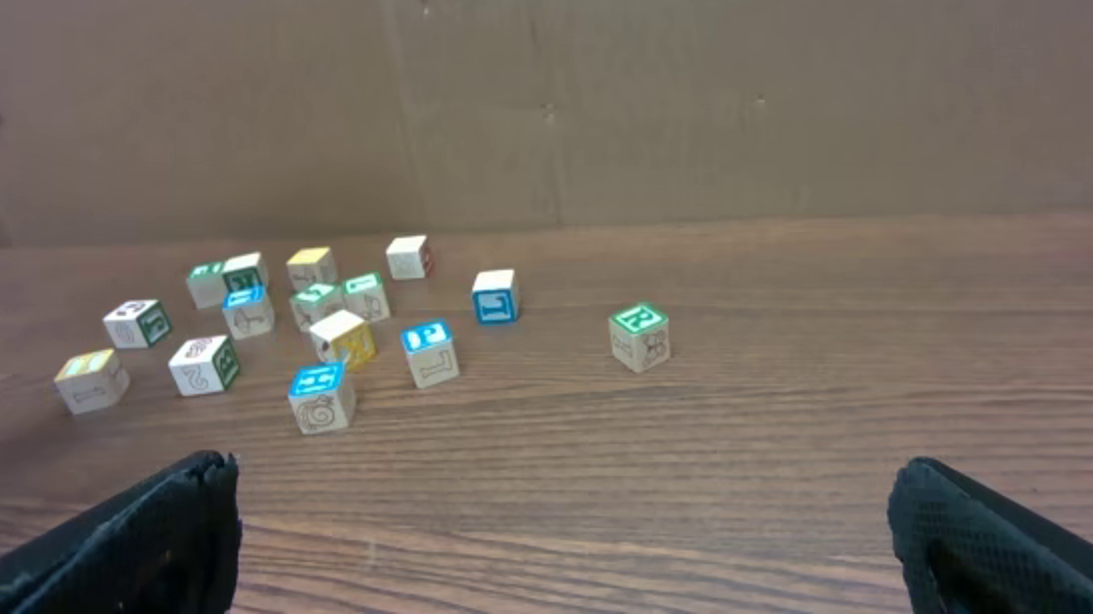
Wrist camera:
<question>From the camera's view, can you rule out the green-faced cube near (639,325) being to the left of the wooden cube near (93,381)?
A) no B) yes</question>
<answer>B</answer>
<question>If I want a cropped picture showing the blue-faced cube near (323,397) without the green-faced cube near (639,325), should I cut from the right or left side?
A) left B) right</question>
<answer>B</answer>
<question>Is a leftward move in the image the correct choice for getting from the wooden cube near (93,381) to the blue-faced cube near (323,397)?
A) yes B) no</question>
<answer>B</answer>
